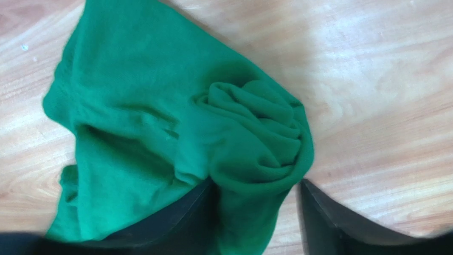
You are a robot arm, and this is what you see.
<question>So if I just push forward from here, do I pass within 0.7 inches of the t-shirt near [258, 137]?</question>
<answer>no</answer>
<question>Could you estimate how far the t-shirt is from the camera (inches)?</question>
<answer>5.0 inches</answer>
